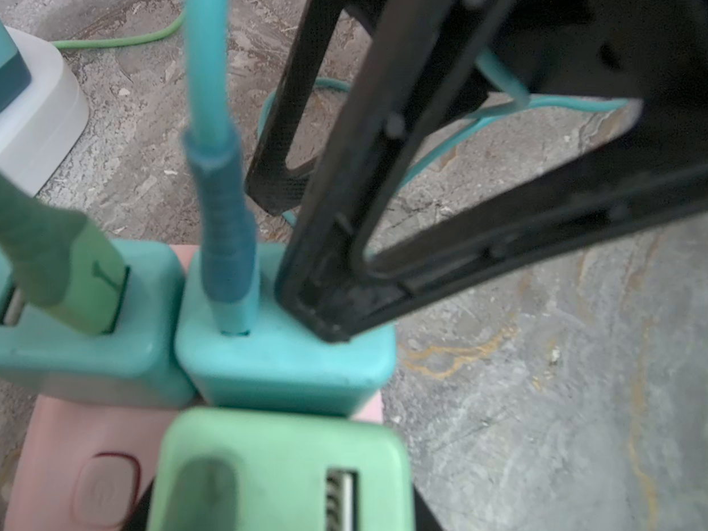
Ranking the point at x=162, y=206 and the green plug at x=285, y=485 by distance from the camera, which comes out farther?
The point at x=162, y=206.
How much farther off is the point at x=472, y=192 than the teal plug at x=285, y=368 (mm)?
122 mm.
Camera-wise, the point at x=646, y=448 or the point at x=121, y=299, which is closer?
The point at x=121, y=299.
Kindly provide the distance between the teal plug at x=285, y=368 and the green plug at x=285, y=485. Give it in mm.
16 mm.
